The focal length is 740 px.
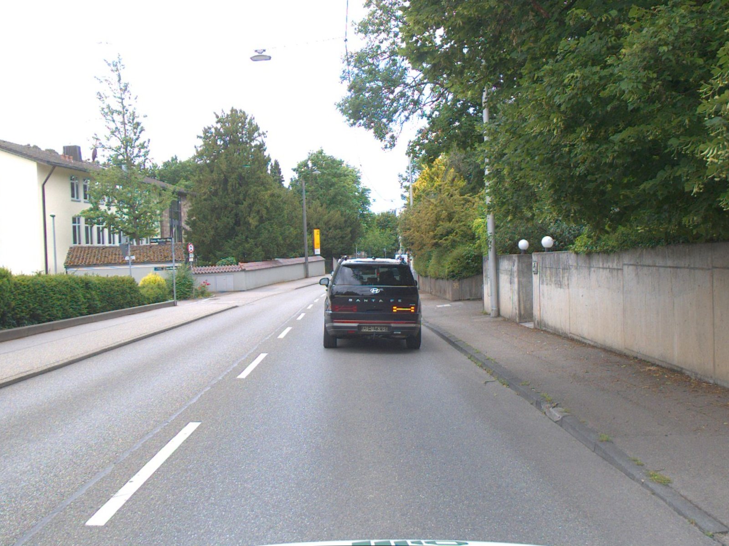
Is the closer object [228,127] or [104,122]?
[104,122]

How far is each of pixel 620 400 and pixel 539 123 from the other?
3.06 metres

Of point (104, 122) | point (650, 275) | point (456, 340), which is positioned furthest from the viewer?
point (104, 122)

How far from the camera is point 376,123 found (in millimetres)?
22554

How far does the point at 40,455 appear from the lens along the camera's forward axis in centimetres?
653

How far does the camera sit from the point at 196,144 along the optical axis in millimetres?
62321

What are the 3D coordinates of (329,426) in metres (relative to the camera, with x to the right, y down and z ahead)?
(-0.35, 1.48, 7.47)

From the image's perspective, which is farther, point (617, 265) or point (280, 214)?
point (280, 214)

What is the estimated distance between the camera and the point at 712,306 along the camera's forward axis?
8423 mm

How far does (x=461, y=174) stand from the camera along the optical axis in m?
74.5

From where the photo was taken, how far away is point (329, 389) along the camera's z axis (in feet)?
32.2

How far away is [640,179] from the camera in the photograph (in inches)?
288

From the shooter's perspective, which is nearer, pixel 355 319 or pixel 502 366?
pixel 502 366

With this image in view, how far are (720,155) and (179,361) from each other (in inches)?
418

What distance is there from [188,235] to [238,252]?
496 centimetres

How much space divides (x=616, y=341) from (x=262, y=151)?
52450mm

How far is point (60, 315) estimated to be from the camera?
21.8 metres

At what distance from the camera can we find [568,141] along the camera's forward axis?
714cm

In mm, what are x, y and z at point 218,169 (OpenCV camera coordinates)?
(-11895, -8082, 59915)

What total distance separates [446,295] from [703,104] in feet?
83.4

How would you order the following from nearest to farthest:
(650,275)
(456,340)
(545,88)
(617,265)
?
(545,88) < (650,275) < (617,265) < (456,340)

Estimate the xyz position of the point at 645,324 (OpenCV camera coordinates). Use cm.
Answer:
(397, 70, 1038)

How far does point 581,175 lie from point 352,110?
14.9m
